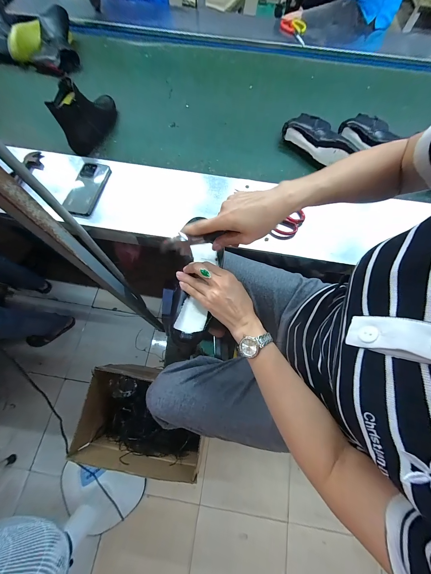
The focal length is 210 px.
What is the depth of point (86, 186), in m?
0.582
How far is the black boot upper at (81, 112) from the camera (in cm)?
65.1
